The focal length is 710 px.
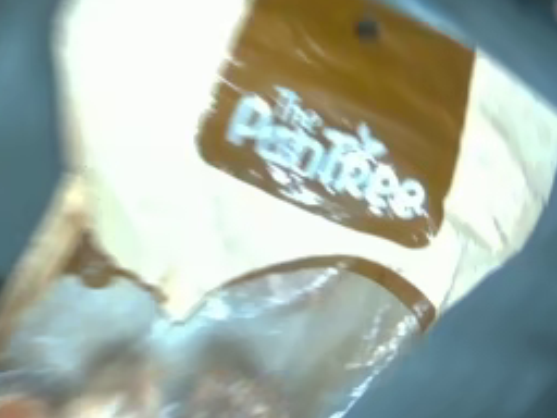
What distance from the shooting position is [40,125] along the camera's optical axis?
216 mm

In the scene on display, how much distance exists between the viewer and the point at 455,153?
21.1 cm

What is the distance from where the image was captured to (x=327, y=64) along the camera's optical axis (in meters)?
0.197

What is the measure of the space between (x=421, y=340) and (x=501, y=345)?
0.025 m

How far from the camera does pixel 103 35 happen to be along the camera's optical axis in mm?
183

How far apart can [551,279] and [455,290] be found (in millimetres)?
37

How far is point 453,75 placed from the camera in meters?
0.212

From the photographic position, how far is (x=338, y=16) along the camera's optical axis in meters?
0.200

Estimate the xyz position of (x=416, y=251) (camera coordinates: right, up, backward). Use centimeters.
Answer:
(3.7, -1.2, -20.6)

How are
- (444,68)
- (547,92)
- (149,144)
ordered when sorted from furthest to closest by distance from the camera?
(547,92)
(444,68)
(149,144)

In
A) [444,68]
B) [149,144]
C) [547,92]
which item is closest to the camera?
[149,144]

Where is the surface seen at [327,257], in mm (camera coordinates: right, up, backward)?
(13, -14, -202)

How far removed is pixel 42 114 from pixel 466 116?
5.01 inches

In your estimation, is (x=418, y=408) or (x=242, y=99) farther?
(x=418, y=408)

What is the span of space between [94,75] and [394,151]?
0.276ft

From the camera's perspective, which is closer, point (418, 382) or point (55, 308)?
point (55, 308)

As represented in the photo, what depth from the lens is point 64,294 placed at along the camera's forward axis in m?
0.208

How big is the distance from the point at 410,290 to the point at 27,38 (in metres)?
0.137

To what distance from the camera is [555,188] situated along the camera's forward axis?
23.6cm

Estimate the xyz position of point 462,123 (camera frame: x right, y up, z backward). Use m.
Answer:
(0.051, 0.024, -0.212)

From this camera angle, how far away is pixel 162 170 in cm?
19.2

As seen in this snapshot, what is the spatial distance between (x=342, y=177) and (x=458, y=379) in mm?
84
